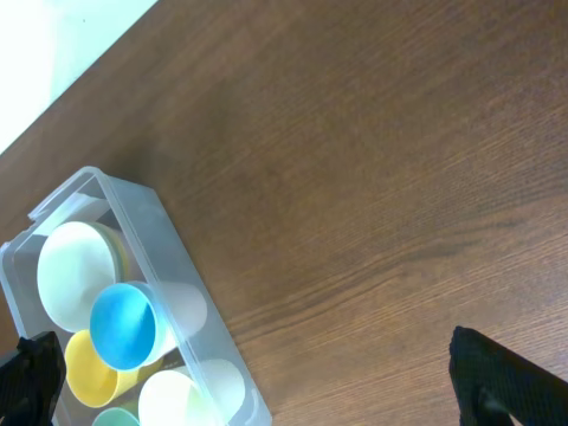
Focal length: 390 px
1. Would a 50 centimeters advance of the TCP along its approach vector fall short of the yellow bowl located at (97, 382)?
no
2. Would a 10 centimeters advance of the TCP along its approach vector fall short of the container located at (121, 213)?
yes
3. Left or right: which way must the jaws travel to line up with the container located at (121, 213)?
left
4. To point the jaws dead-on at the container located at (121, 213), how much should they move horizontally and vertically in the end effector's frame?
12.2 centimeters to the left; 8.2 centimeters down
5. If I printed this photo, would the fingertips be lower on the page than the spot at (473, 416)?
no
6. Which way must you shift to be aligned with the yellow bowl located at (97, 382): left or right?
left
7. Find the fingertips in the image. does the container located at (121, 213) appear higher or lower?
higher
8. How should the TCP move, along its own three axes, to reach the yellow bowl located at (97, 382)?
15.3 centimeters to the left; 24.7 centimeters down; 20.7 centimeters forward
